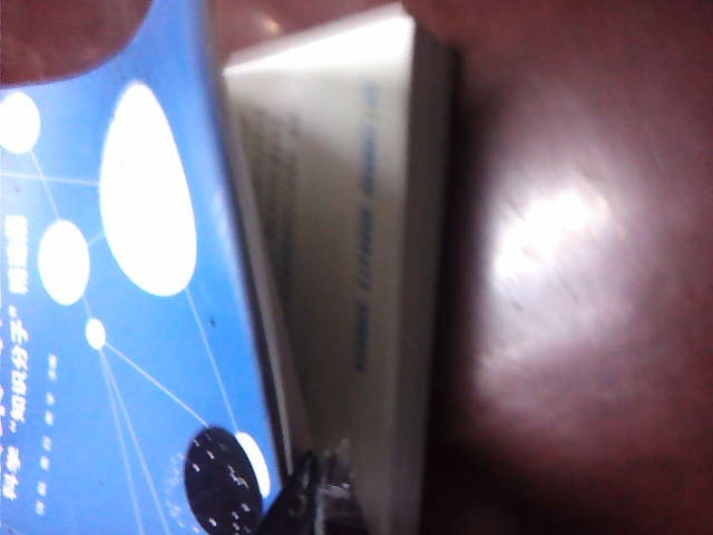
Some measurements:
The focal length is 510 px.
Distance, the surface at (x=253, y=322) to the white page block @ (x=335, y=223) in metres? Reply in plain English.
Close to 0.036 meters.
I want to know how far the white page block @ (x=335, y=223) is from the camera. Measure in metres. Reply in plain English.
About 0.126 meters.
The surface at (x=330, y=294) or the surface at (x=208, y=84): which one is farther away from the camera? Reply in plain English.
The surface at (x=330, y=294) lies farther out.
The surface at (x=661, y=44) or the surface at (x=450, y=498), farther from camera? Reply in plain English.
It's the surface at (x=450, y=498).
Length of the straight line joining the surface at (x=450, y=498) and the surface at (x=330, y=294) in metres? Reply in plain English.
Estimated: 0.062 meters.
